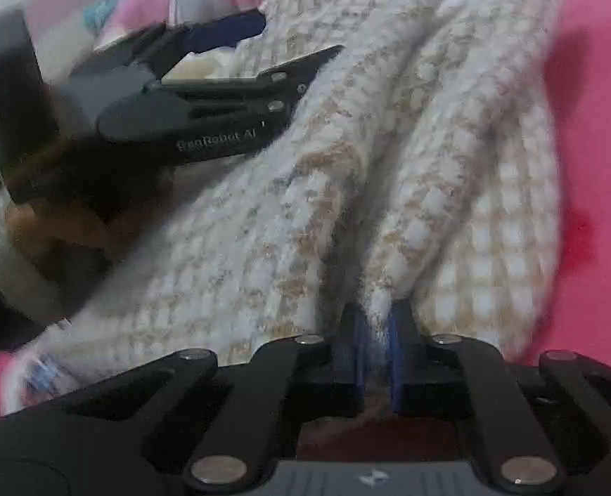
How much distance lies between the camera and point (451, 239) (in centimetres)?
15.7

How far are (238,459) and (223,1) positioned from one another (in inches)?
31.79

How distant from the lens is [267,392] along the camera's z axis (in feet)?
0.274

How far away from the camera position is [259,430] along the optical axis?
72 mm

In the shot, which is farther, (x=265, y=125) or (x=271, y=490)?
(x=265, y=125)

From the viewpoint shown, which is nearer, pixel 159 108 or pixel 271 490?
pixel 271 490

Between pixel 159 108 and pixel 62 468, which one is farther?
pixel 159 108

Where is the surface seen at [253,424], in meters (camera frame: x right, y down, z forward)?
(-0.008, 0.025, 0.074)

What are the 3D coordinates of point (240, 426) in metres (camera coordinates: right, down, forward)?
(-0.010, 0.026, 0.074)

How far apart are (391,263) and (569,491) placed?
0.304ft

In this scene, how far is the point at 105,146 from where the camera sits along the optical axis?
20.9 cm

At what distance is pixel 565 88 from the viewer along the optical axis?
256 mm

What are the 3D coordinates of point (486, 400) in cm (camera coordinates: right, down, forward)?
(2.8, 2.4, 7.8)

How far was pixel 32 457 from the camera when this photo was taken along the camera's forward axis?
0.063m

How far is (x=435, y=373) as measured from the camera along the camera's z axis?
9.7 cm

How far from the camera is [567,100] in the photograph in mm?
248

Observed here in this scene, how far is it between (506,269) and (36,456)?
0.436 ft

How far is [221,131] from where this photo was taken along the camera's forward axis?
0.706ft

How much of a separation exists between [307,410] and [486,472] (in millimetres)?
44

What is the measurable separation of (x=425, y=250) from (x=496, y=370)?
0.063 meters

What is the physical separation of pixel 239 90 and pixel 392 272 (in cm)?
12.7
